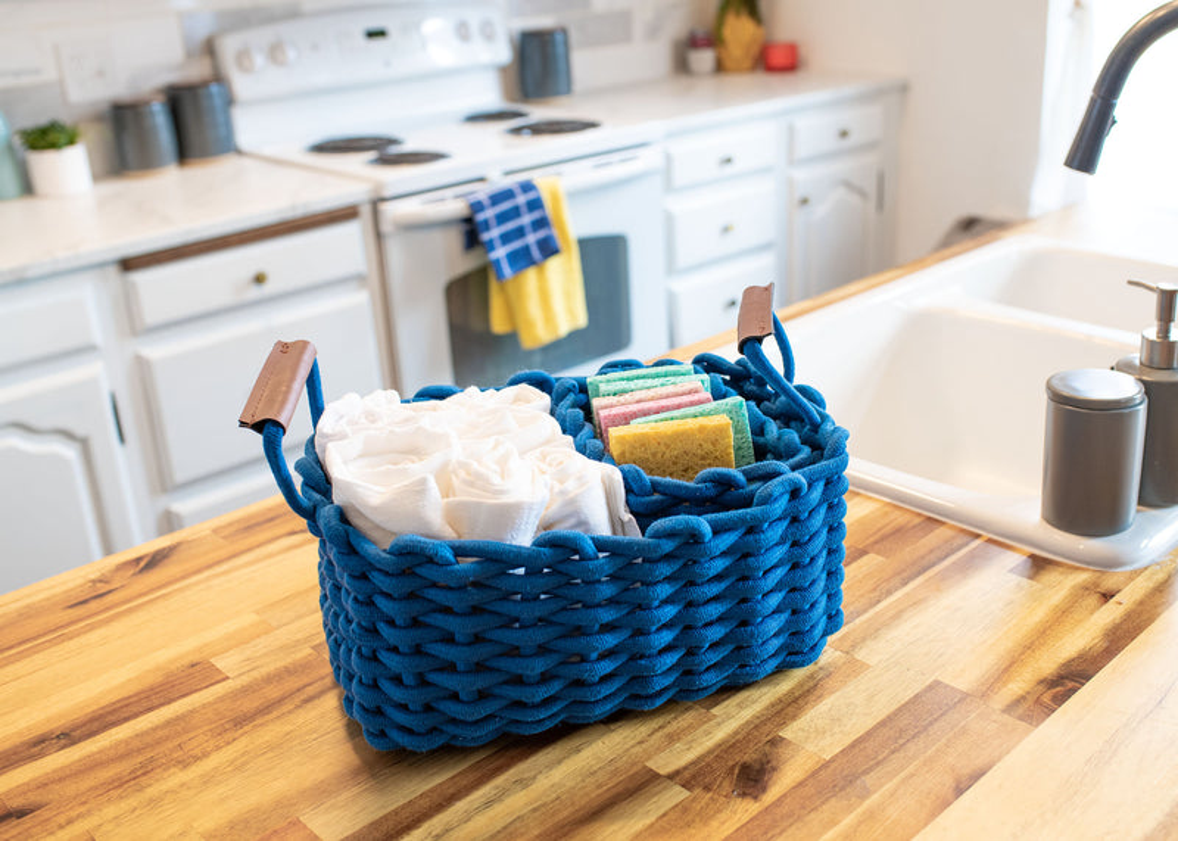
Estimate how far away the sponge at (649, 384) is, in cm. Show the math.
Opposite edges: (590, 390), (710, 381)
Actual size ≈ 9.1 cm
Apparent size = √((710 − 590)² + (390 − 381)²) = 120 px
Focal length ≈ 1160 px
Depth = focal length × actual size / apparent size = 1160 × 9.1 / 120 = 88.0 cm
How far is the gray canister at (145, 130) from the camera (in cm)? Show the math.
Opposite edges: (139, 98), (149, 170)
Actual size ≈ 15.9 cm
Apparent size = √((149 − 139)² + (170 − 98)²) = 73 px
Depth = focal length × actual size / apparent size = 1160 × 15.9 / 73 = 252.7 cm
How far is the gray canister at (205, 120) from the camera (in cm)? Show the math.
Opposite edges: (195, 81), (210, 157)
Actual size ≈ 17.4 cm
Apparent size = √((210 − 195)² + (157 − 81)²) = 77 px
Depth = focal length × actual size / apparent size = 1160 × 17.4 / 77 = 262.1 cm
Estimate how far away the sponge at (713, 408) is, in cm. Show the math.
Opposite edges: (631, 425), (744, 399)
Actual size ≈ 8.0 cm
Apparent size = √((744 − 631)² + (425 − 399)²) = 116 px
Depth = focal length × actual size / apparent size = 1160 × 8.0 / 116 = 80.0 cm
